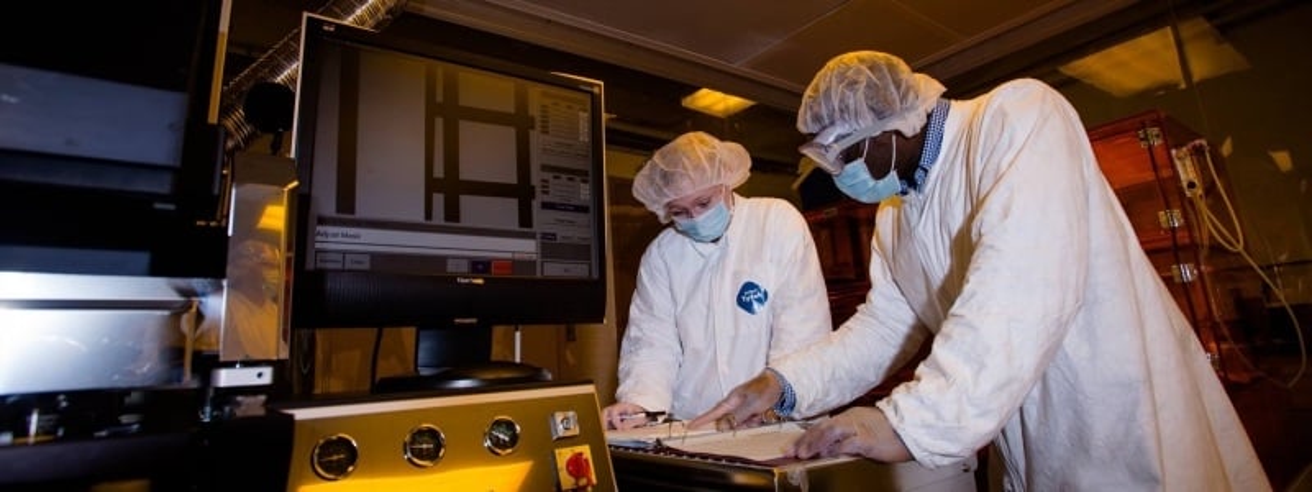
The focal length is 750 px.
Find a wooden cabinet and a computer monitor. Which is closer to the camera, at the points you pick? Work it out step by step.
Wooden cabinet: at (1175, 220), depth ≈ 214.9 cm
Computer monitor: at (441, 186), depth ≈ 111.7 cm
Comparison: 111.7 < 214.9
Answer: computer monitor
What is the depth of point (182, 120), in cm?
63.4
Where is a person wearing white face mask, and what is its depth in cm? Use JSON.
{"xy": [714, 286], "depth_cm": 173.0}
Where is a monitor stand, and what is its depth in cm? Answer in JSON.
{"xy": [458, 363], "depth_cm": 108.1}
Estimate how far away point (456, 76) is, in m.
1.156
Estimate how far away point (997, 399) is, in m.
0.867
